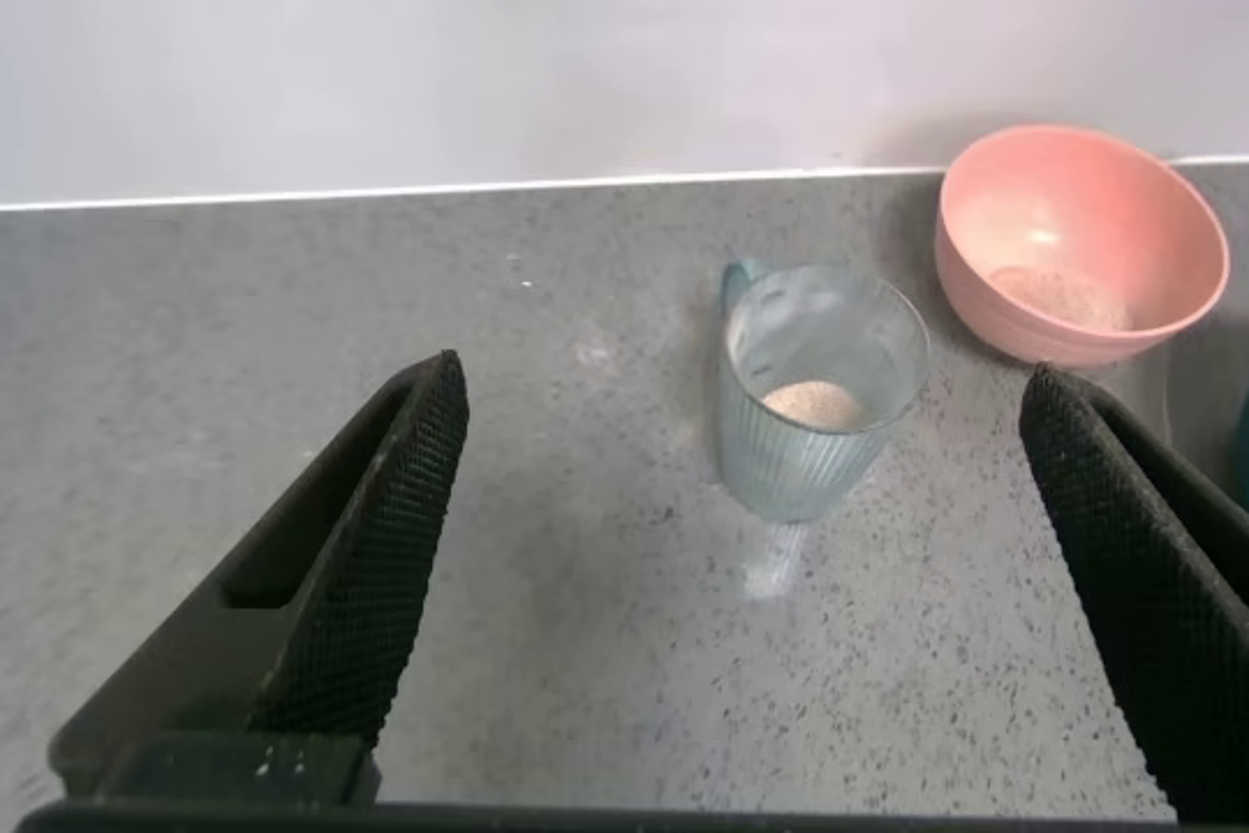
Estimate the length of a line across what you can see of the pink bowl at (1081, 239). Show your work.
Actual size ≈ 14.5 cm
Opposite edges: (935, 246), (1229, 246)
Size in pixels = 1229 - 935 = 294 px
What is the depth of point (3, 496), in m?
0.374
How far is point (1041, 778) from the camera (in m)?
0.318
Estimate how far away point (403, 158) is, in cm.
46.9
